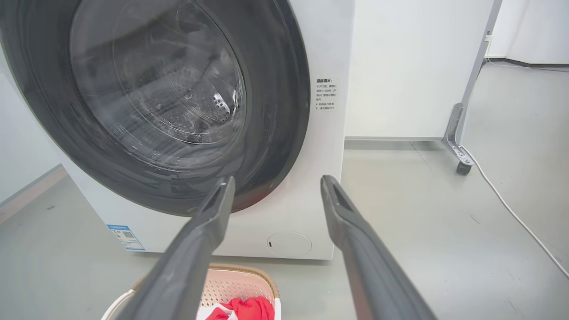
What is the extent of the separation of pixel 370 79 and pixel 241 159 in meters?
0.751

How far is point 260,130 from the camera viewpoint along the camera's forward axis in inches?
14.50

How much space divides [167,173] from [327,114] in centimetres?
34.7

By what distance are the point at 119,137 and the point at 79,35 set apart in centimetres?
17.9

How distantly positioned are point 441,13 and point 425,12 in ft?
0.175

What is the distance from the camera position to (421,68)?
32.99 inches

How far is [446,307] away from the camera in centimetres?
48.9

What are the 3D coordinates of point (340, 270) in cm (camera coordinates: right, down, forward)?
(15.6, 26.2, 60.7)

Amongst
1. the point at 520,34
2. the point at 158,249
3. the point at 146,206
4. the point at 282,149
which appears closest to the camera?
the point at 282,149

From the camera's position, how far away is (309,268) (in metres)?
0.626

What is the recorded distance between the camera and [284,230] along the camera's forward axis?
54.2 centimetres

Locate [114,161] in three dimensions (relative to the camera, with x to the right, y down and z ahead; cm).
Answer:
(-35.0, -3.3, 44.0)

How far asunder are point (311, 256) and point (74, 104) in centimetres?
61.7

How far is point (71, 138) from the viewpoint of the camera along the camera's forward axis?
1.329 ft

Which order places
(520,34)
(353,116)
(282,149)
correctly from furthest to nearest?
(520,34)
(353,116)
(282,149)

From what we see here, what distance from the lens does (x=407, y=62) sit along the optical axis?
0.834 metres

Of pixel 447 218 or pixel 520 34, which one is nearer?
pixel 447 218

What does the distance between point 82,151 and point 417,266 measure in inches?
32.85

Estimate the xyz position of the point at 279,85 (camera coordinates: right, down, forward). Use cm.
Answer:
(-0.8, -13.5, 32.2)

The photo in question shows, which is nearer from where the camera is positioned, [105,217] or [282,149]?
[282,149]

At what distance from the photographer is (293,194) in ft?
1.541

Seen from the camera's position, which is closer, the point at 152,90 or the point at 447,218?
the point at 152,90

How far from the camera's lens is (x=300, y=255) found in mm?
603
